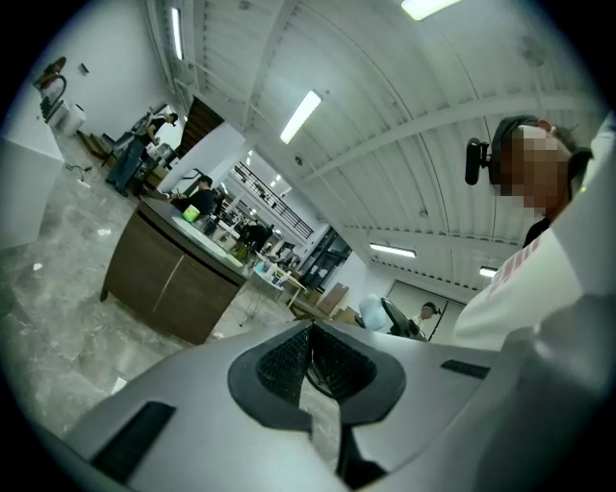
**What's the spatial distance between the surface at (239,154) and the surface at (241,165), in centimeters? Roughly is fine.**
225 cm

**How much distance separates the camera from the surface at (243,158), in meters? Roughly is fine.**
2.85 m

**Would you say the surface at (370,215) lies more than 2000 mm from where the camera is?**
Yep

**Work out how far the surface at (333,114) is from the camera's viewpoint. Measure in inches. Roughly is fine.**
61 in

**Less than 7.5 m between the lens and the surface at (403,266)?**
Yep

